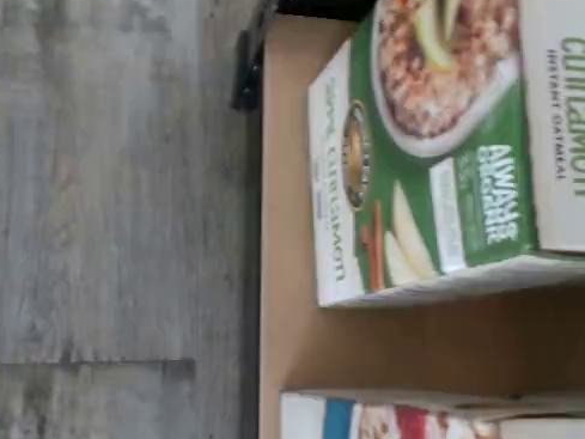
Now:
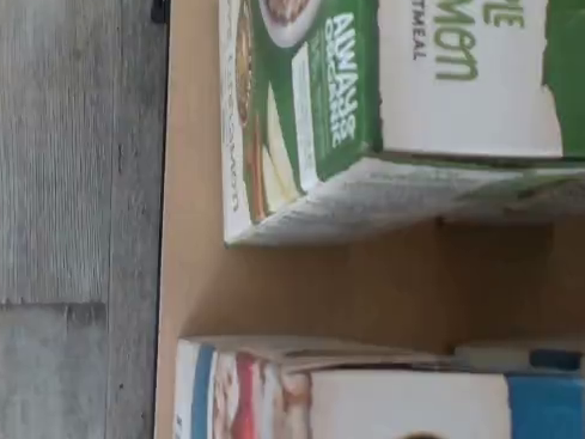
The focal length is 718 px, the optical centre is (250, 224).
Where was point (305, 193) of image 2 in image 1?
[444, 274]
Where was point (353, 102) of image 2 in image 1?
[514, 212]
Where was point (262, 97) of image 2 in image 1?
[386, 191]
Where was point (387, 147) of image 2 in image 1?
[543, 247]
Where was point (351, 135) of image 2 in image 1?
[511, 237]
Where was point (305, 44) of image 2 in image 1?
[450, 159]
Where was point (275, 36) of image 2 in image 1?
[405, 145]
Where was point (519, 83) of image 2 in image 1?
out of view
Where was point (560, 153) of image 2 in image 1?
out of view
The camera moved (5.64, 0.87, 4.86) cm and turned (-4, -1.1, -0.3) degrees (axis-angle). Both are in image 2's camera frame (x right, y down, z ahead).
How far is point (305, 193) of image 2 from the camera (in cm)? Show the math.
Match in image 1: (444, 274)
Lens distortion: small
Without the rotation = (444, 274) rotated by (4, 1.1, 0.3) degrees = (458, 225)
Parallax in x = 458 − 305 = 153 px
Pixels from centre = 458 − 250 = 208 px
Depth = (focal length × move right − pixels from centre × move ahead) ÷ parallax = (718 × 5.64 − 208 × 4.86) ÷ 153 = (4049.52 − 1010.88) ÷ 153 = 3038.64 ÷ 153 = 19.9 cm
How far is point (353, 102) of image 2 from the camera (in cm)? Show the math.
Match in image 1: (514, 212)
Lens distortion: small
Without the rotation = (514, 212) rotated by (4, 1.1, 0.3) degrees = (531, 163)
Parallax in x = 531 − 353 = 178 px
Pixels from centre = 531 − 250 = 281 px
Depth = (focal length × move right − pixels from centre × move ahead) ÷ parallax = (718 × 5.64 − 281 × 4.86) ÷ 178 = (4049.52 − 1365.66) ÷ 178 = 2683.86 ÷ 178 = 15.1 cm
